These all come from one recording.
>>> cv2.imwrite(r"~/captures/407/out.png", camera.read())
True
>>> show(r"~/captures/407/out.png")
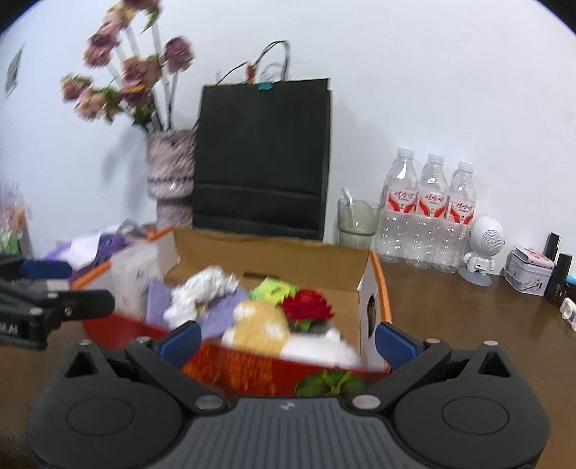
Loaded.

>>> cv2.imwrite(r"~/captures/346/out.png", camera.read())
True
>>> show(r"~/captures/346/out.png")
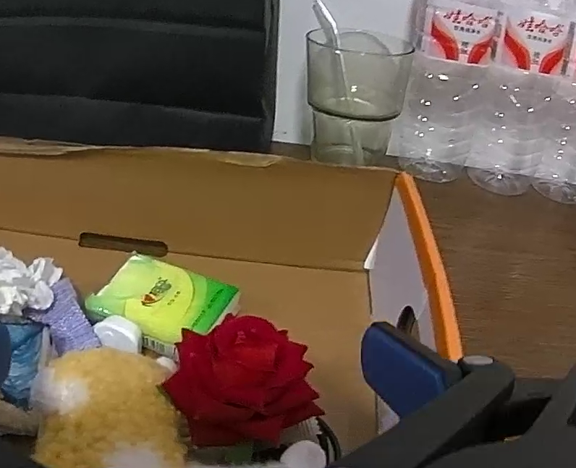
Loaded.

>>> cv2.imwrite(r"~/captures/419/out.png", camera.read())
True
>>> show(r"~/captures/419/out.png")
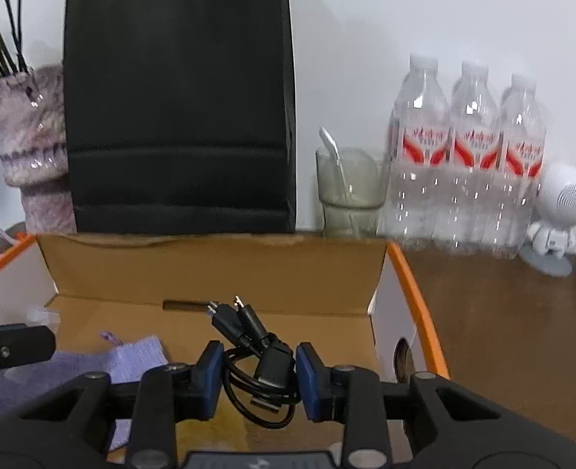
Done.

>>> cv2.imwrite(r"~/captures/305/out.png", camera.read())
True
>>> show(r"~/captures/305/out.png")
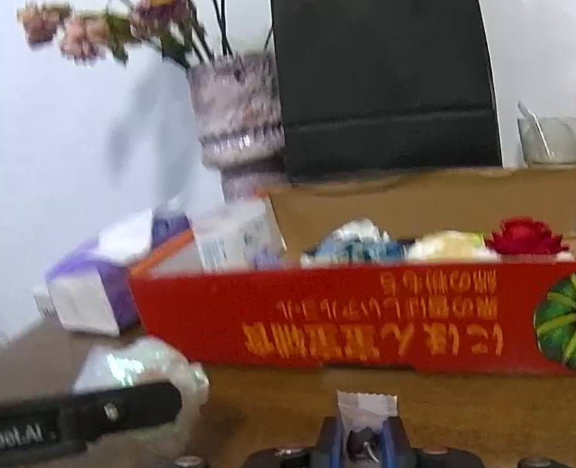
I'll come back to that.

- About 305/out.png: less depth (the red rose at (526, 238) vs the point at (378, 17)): The red rose at (526, 238).
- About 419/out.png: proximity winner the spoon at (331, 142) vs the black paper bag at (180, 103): The black paper bag.
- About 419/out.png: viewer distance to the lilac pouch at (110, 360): 9 inches.
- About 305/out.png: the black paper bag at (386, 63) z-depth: 20 inches.
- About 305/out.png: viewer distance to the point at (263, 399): 10 inches.
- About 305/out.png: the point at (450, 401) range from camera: 9 inches.
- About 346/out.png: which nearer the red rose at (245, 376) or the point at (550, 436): The point at (550, 436).
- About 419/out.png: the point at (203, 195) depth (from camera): 14 inches.
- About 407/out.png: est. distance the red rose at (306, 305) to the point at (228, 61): 22 inches.
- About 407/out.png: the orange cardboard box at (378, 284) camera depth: 11 inches.
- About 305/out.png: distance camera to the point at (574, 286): 8 inches.
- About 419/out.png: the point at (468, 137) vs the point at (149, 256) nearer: The point at (149, 256).
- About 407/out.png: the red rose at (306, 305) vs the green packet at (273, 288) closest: The red rose.
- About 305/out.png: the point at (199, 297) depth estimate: 11 inches.
